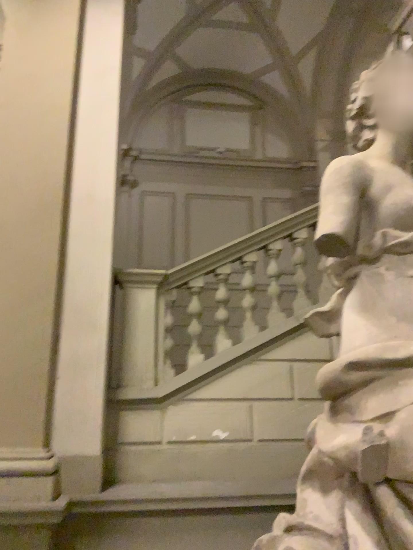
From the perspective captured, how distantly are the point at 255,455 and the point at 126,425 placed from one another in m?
0.98

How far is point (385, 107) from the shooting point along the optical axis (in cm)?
242

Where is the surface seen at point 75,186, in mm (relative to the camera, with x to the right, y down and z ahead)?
(-963, -608, 3393)

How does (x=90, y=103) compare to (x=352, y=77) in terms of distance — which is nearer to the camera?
(x=352, y=77)

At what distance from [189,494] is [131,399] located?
2.60ft

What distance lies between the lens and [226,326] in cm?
373

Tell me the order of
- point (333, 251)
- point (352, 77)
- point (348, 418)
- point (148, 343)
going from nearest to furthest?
point (348, 418) < point (333, 251) < point (352, 77) < point (148, 343)

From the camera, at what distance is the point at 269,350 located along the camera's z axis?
3641 mm

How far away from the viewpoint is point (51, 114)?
3.41 metres

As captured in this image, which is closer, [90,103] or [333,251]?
[333,251]

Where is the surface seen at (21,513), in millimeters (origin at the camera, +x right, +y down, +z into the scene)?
(-1041, 1383, 2596)

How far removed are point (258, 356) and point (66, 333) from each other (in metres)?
1.47

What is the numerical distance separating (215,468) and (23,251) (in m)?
2.05

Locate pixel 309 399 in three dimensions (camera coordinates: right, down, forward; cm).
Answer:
(81, 102, 358)

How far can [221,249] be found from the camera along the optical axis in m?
3.84

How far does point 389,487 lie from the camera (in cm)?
179

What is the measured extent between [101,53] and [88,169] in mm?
1028

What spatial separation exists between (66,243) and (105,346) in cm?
77

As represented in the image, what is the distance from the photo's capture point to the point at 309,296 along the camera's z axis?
384cm

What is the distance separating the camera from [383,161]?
7.90ft

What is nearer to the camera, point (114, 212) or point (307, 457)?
point (307, 457)

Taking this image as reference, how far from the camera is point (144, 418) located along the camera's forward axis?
3389 mm

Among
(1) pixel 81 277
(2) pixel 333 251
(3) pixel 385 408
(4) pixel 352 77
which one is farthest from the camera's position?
(1) pixel 81 277
